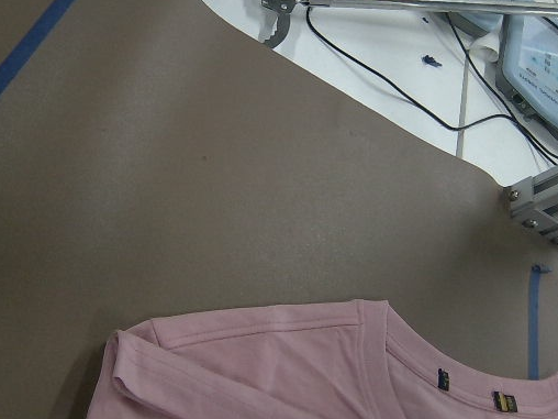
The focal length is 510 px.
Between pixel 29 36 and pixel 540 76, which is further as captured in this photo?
pixel 540 76

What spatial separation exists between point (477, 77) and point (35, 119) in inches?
23.50

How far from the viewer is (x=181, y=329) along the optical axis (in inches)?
10.62

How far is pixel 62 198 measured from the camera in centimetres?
26.6

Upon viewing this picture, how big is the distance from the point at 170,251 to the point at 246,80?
14.2 cm

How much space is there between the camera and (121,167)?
0.948ft

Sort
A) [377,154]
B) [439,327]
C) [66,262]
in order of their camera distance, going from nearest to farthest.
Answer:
[66,262], [439,327], [377,154]

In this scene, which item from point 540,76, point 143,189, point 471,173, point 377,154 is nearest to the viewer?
point 143,189

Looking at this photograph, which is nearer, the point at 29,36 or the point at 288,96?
the point at 29,36

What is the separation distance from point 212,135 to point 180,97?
33 mm

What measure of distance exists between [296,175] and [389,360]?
0.432ft

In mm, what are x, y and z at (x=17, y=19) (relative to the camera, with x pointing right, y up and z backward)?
(-155, 113, -294)

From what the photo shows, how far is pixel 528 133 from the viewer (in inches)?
27.40

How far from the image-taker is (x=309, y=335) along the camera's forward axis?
303mm

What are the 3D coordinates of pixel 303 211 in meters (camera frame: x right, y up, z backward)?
(0.016, -0.001, -0.337)

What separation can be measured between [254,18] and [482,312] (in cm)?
36.9

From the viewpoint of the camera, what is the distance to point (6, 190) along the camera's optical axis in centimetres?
25.4

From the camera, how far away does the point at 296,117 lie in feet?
1.204

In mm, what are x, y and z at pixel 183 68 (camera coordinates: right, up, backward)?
(-63, 94, -337)

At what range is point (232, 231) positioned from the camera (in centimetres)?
30.7

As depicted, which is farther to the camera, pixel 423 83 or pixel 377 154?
pixel 423 83

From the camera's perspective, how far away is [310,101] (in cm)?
37.9

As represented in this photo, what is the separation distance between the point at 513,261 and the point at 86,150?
1.079 feet
